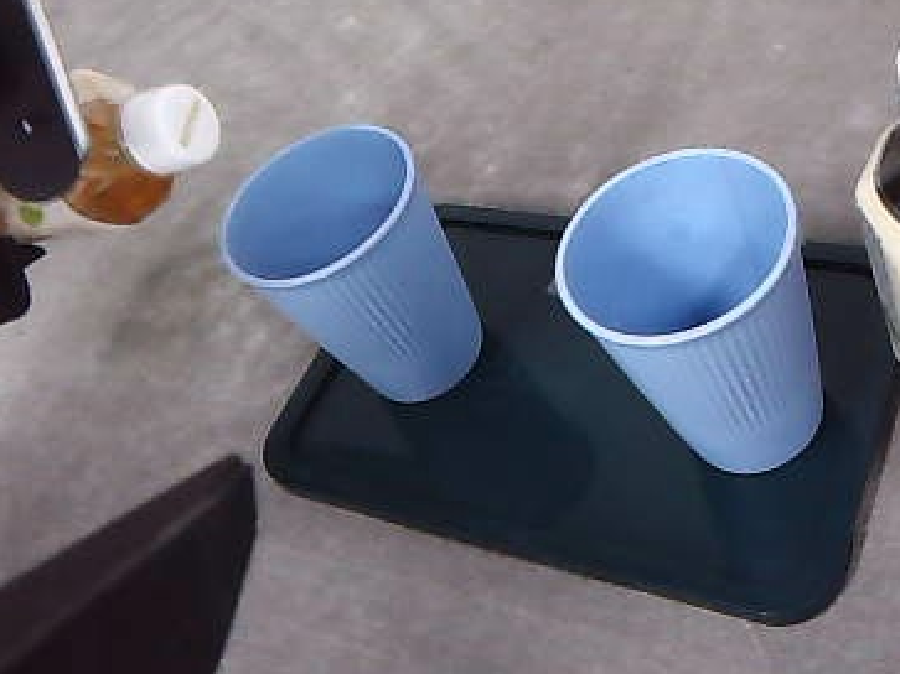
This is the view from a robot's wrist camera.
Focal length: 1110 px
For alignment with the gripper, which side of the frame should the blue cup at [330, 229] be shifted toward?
Right.
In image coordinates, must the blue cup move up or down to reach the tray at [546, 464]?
Down.
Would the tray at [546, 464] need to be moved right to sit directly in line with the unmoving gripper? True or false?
True.
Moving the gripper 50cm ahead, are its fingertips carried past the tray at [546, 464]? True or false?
True.
